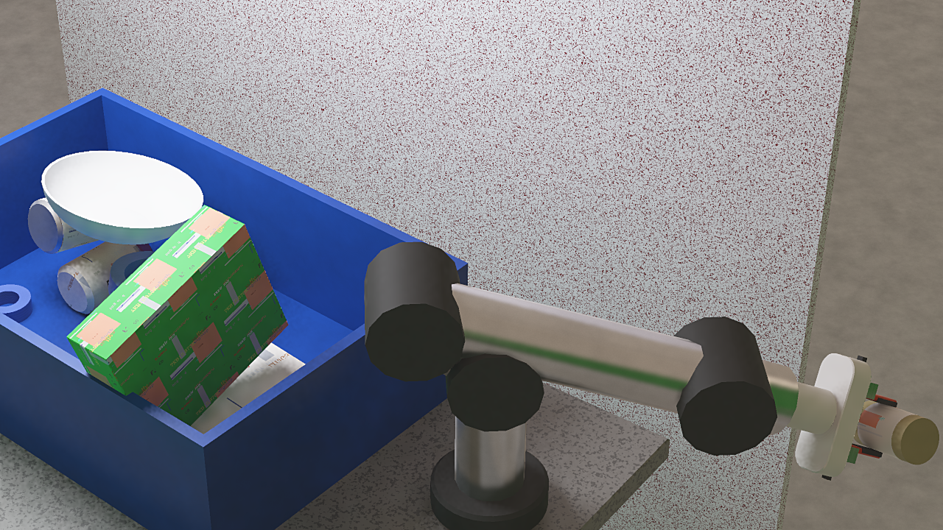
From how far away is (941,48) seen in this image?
4685 millimetres

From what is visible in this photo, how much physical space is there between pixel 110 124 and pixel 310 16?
1.159ft

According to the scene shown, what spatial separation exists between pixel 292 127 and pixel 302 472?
2.824ft

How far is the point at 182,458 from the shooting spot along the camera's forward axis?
176.6 cm

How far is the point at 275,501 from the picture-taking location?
1.863 meters

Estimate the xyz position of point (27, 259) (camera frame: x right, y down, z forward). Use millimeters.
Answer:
(-558, -7, 2271)

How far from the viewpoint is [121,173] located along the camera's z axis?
217.8 centimetres

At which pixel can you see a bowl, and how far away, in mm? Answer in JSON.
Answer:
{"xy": [121, 196], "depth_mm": 2168}

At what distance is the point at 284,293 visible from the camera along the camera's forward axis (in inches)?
87.17

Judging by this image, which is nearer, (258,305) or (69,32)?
(258,305)

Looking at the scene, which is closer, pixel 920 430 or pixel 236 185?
pixel 920 430

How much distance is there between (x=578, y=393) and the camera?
2.536m

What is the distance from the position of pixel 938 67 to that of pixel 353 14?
254.8 centimetres

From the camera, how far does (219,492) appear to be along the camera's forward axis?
1.780 m

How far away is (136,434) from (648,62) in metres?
0.786

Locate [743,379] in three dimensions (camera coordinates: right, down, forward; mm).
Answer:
(260, 110, 1728)

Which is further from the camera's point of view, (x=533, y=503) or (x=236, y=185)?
(x=236, y=185)

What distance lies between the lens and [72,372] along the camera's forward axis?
183.2 cm
